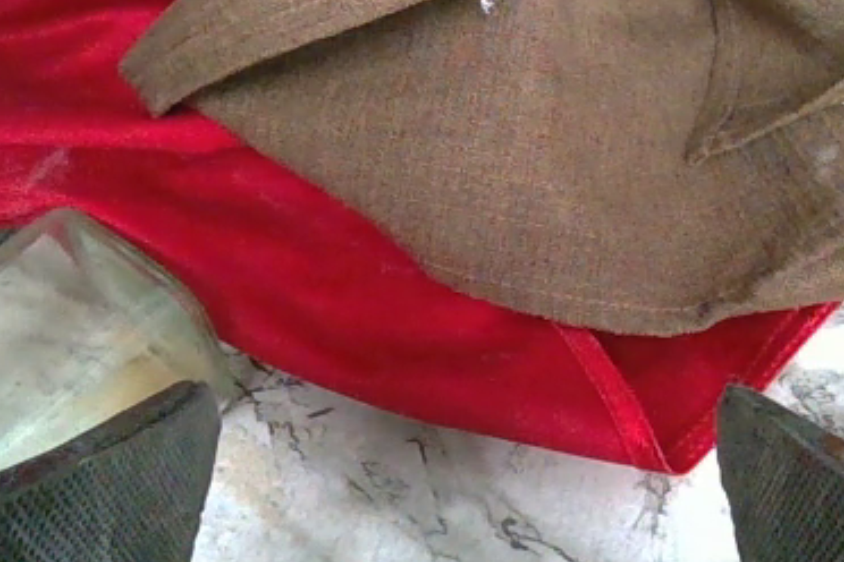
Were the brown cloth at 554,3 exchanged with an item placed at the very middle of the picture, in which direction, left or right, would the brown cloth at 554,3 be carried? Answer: left
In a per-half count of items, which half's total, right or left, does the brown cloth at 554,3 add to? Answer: right
